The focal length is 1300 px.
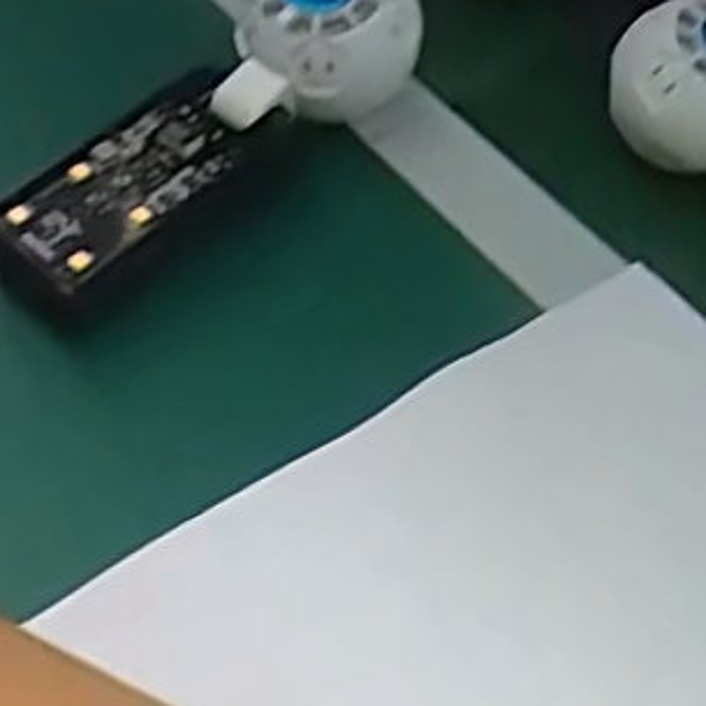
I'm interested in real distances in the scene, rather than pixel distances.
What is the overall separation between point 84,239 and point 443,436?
125 millimetres

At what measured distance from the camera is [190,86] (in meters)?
0.436

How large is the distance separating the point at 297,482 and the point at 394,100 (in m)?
0.161

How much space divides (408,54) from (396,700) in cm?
21.7

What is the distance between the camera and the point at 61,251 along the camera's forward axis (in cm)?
39.2

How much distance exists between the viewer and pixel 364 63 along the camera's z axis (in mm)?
442

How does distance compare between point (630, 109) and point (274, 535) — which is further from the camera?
point (630, 109)

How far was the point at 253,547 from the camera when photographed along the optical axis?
0.382 m

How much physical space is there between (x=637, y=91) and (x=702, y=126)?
26 millimetres

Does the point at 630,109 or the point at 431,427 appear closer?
the point at 431,427

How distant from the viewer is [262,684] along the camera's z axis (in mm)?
389

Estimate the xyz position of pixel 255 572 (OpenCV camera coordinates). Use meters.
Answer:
(-0.028, 0.064, 0.384)

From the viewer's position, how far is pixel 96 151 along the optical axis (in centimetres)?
41.1

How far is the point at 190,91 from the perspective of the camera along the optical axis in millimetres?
436

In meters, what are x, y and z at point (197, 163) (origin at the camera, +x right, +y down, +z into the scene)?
(-0.050, -0.061, 0.415)

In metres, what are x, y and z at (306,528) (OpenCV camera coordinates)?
(-0.014, 0.051, 0.388)

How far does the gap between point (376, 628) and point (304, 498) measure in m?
0.046

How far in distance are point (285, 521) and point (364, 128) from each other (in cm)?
16.3

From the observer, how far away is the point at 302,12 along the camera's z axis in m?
0.434

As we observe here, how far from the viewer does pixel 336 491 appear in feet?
1.279
